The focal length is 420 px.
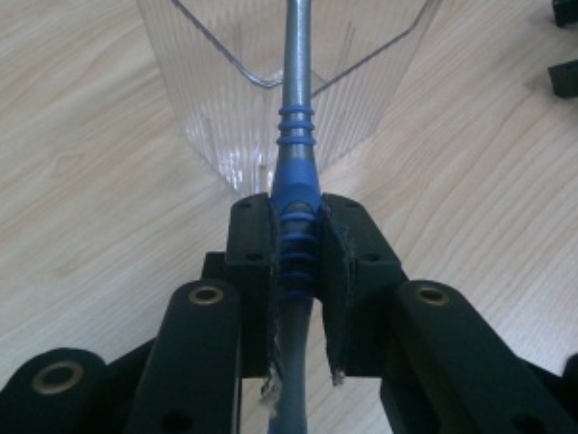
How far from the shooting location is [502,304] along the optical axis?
0.731ft

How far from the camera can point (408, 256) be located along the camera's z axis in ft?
0.753

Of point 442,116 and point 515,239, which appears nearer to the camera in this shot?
point 515,239

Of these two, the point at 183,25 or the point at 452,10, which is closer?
the point at 183,25

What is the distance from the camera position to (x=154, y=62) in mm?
275

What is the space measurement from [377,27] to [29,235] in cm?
21.8

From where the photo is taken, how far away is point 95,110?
0.253 m

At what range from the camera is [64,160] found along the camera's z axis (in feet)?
0.774

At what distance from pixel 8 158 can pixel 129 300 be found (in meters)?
0.119

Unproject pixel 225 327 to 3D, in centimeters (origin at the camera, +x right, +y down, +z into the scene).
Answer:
(-1.0, 1.7, 6.5)

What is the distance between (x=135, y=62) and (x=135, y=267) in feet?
0.485

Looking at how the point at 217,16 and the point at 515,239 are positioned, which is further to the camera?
the point at 515,239

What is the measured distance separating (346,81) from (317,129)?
0.084 feet

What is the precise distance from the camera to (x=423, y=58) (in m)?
0.297

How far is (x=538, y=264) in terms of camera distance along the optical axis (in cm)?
23.5

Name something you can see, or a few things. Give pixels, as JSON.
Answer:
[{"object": "clear tub", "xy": [233, 112]}]

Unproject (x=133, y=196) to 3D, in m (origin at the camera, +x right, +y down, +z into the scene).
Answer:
(-0.089, -0.011, 0.230)

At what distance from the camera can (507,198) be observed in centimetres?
25.2
